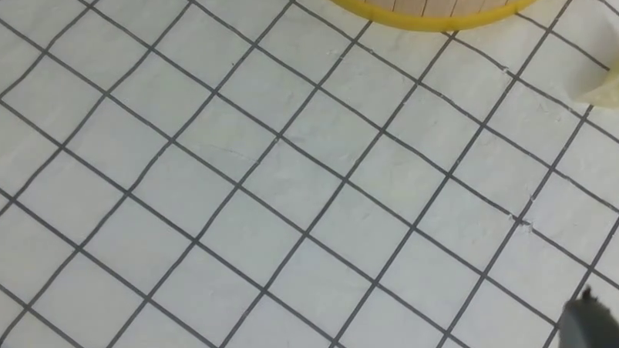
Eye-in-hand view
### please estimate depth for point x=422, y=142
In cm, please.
It's roughly 41.8 cm from the lens.

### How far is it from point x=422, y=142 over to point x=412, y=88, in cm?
roughly 3.5 cm

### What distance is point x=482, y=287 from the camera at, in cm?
The depth is 39.0 cm.

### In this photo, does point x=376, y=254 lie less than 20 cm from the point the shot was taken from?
No

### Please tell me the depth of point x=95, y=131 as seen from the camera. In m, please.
About 0.418 m.

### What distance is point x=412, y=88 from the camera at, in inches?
Depth: 16.9 in.

